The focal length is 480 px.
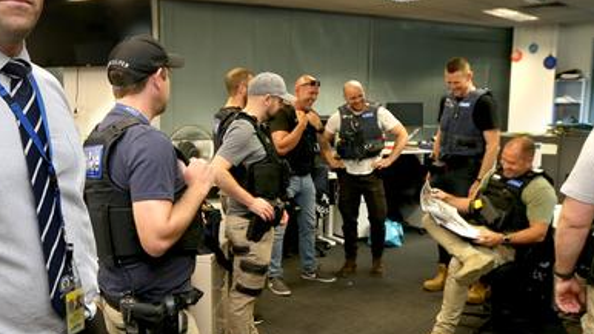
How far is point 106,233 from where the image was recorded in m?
1.41

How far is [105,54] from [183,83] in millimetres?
977

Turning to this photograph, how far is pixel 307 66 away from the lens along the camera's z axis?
252 inches

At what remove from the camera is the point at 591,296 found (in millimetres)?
1727

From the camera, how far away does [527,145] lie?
2585mm

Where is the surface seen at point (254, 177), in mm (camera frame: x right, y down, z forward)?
(-205, 49, 2355)

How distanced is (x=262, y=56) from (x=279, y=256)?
126 inches

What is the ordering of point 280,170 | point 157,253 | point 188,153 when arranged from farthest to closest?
point 188,153 → point 280,170 → point 157,253

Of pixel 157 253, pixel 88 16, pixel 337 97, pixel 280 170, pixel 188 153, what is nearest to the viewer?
pixel 157 253

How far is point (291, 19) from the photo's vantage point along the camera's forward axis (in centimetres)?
620

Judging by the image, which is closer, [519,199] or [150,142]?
[150,142]

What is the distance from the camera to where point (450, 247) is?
2.72 meters

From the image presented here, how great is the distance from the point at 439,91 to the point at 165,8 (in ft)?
14.8

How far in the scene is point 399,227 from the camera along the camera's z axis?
485 centimetres

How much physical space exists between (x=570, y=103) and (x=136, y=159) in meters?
7.98

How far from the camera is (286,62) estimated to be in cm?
624

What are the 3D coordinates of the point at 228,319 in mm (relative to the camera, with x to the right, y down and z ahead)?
(-345, 765, 2491)

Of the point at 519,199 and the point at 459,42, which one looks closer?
the point at 519,199

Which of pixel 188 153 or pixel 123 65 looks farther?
pixel 188 153

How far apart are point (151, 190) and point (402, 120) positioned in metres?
5.52

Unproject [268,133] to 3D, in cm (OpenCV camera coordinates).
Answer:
(-15, -18, 251)

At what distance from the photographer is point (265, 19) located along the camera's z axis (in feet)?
19.7

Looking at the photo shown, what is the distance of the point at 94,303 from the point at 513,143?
2.27m
